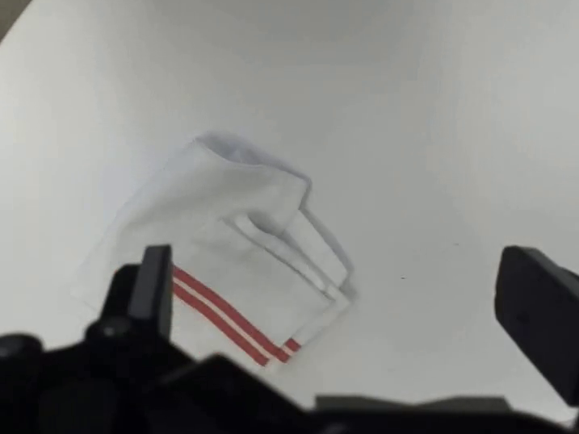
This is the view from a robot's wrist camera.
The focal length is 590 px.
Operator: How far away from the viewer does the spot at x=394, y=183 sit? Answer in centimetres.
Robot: roughly 53.3 centimetres
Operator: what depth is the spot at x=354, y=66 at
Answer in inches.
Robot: roughly 19.4 inches
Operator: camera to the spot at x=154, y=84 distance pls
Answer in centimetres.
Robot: roughly 48.3 centimetres
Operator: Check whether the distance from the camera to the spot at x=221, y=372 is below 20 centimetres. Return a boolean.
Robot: true
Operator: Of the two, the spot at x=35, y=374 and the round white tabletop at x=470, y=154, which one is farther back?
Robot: the round white tabletop at x=470, y=154
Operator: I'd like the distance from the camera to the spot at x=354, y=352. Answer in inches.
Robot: roughly 23.5 inches
